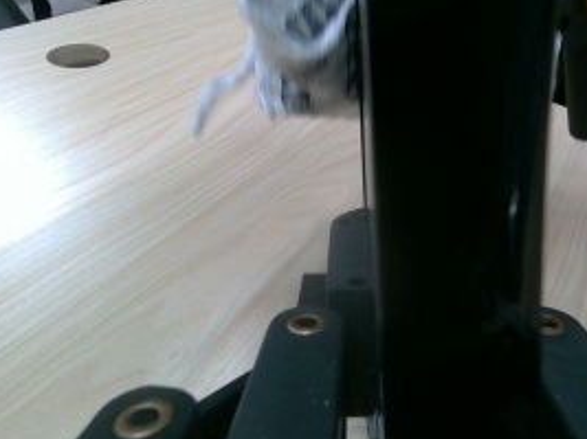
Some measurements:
(1) When you look at this photo, can you tell me which of the two, the tray at column 456, row 176 or the surface at column 319, row 64, is positioned farther away from the camera that took it?
Solution: The more distant is the surface at column 319, row 64.
(2) When you look at this photo, can you tell me which of the two, the surface at column 262, row 205 or the surface at column 40, row 369, is positioned farther away from the camera that took it?
Solution: The more distant is the surface at column 262, row 205.
(3) When you look at this photo, can you tell me which of the two, the surface at column 363, row 321 or the surface at column 256, row 394, is positioned farther away from the camera that took it?
Solution: The more distant is the surface at column 363, row 321.
(4) When you look at this photo, can you tell me which of the two, the surface at column 216, row 27 or the surface at column 568, row 321, is positioned farther away from the camera that took it?
Solution: The more distant is the surface at column 216, row 27.
(5) Judging from the image, how far is the surface at column 363, row 321 from the tray at column 456, row 176?
Solution: They're about 1.6 inches apart.
(6) Tell me how far it is between the surface at column 262, row 205 and the surface at column 40, row 369.
Solution: approx 5.8 inches
